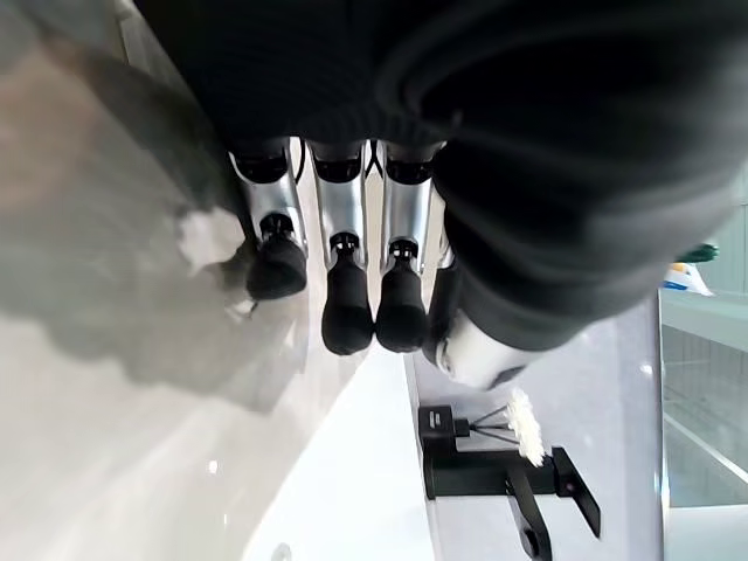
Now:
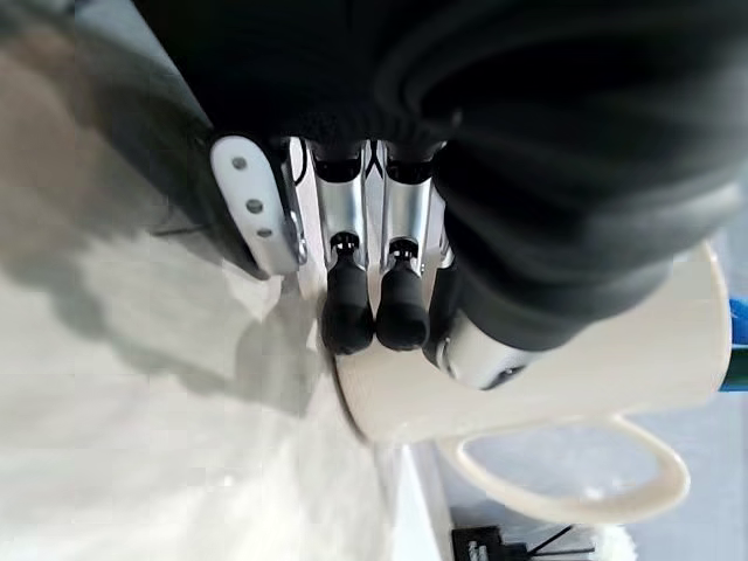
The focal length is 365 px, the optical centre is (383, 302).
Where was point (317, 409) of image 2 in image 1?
hidden
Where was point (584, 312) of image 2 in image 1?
on the gripper
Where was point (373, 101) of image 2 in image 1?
on the gripper
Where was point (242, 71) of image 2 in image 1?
on the gripper
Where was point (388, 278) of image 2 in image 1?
on the gripper
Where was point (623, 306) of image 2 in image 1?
on the gripper
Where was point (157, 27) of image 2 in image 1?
on the gripper
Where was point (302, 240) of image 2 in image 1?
on the gripper
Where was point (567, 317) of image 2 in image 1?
on the gripper
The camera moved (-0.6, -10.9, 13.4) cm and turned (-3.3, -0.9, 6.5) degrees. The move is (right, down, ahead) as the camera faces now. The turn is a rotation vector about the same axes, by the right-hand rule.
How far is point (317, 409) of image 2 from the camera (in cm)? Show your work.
Same point in image 1: hidden, so can't triangulate
Estimated depth ≈ 14.6 cm
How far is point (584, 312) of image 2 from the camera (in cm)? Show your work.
Same point in image 1: it moves with the camera, so can't triangulate
Estimated depth ≈ 6.7 cm
